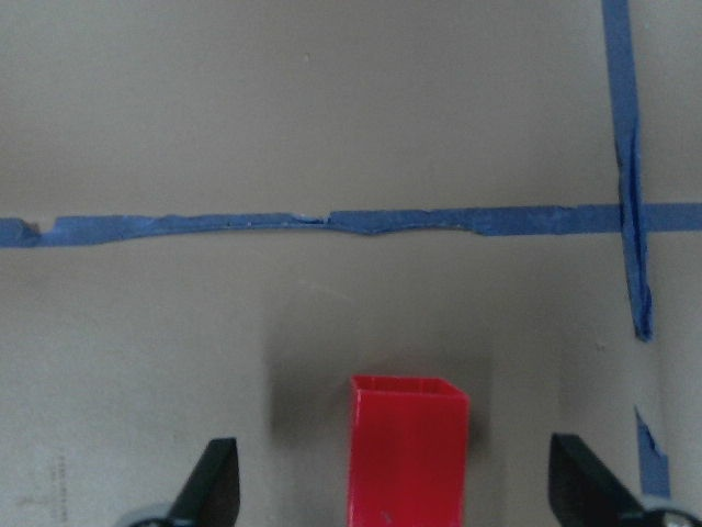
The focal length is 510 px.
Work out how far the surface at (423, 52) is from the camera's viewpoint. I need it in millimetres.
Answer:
176
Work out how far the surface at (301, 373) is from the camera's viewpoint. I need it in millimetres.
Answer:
166
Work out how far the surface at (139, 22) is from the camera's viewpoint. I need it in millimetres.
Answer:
172
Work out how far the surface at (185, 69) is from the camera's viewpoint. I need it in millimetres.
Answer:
171
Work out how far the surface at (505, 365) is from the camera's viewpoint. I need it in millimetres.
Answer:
170
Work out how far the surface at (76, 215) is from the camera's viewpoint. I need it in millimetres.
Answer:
166
